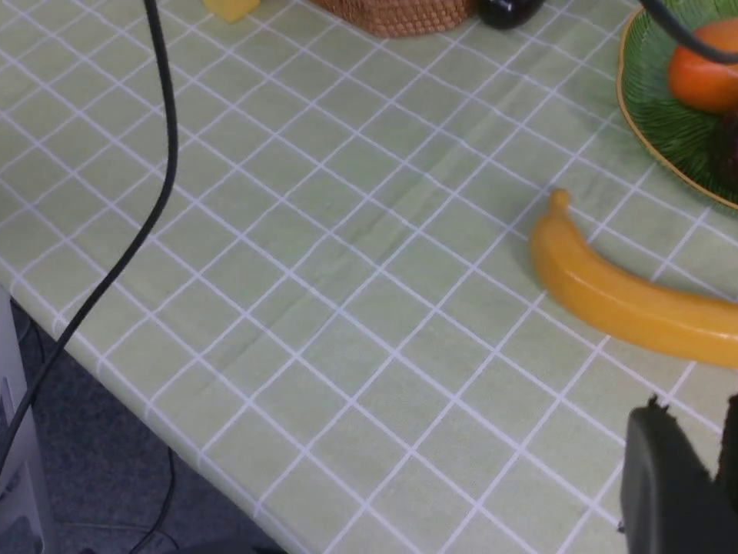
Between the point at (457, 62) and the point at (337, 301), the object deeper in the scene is the point at (457, 62).
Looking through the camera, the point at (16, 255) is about 51 cm away.
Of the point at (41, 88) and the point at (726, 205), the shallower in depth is the point at (726, 205).
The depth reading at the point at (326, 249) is 48 cm.
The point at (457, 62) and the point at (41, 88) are 34 cm apart.
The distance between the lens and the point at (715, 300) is 40 cm.
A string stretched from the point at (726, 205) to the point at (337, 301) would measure 25 cm.
